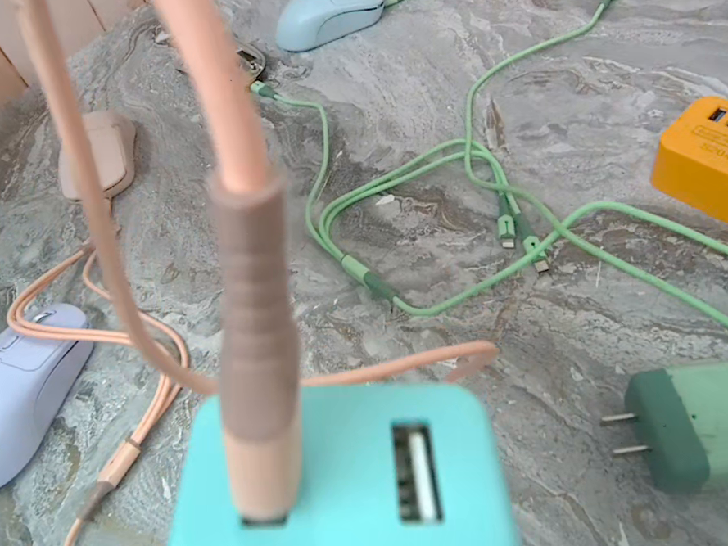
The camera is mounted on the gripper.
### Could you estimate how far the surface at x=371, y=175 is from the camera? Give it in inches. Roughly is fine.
Depth: 15 inches.

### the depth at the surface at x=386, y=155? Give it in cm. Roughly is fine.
Depth: 40 centimeters.

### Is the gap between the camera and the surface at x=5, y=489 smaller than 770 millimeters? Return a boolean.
True

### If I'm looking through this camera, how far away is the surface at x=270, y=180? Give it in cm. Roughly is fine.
5 centimeters.

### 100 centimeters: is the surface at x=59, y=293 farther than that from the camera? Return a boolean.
False

